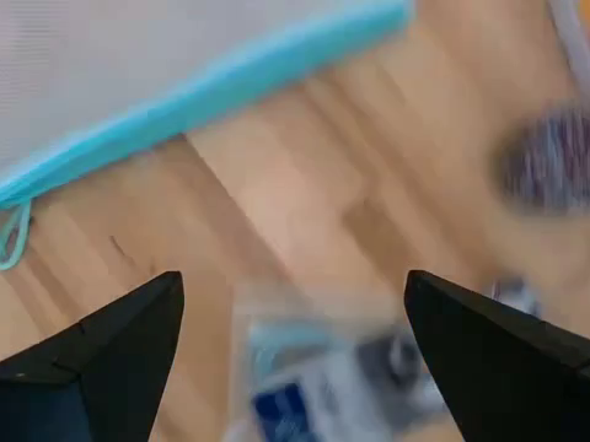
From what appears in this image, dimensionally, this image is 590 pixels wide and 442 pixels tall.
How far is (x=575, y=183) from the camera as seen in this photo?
0.774 ft

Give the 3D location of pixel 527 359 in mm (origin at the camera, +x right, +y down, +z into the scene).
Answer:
(38, 23, 68)

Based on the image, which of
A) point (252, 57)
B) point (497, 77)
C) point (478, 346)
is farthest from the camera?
point (497, 77)

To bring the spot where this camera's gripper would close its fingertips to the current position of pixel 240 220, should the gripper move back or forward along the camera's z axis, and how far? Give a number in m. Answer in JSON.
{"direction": "forward", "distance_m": 0.138}

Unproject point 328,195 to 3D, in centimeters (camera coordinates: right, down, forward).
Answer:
(2.1, -1.6, 25.7)

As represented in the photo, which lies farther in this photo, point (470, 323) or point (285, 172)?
point (285, 172)

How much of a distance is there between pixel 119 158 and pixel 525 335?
232mm

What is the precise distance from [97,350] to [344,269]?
0.668 ft

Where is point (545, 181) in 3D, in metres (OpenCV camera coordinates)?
(0.143, -0.023, 0.239)

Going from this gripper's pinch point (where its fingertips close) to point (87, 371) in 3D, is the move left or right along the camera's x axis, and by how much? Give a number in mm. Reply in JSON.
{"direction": "left", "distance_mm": 33}

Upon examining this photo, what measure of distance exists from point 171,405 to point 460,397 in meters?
0.194

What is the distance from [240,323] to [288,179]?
0.094 metres

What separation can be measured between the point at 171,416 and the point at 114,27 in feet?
0.807

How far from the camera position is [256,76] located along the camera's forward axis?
0.783 ft

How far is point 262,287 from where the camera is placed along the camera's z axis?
0.245 metres

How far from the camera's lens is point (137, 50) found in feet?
0.816

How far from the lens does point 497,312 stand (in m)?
0.082

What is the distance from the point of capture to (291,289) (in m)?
0.248

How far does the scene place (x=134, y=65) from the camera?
247 millimetres

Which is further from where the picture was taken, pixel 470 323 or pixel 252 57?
pixel 252 57

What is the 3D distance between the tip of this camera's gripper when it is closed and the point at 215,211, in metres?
0.148

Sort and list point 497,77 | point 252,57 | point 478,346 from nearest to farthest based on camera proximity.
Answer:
point 478,346, point 252,57, point 497,77

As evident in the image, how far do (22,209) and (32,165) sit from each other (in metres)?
0.033

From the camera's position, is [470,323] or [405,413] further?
[405,413]

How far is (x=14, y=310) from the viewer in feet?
0.730

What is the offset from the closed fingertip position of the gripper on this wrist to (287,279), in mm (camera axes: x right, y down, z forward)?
(-8, 17, 139)

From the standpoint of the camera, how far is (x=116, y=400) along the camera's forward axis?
0.065 m
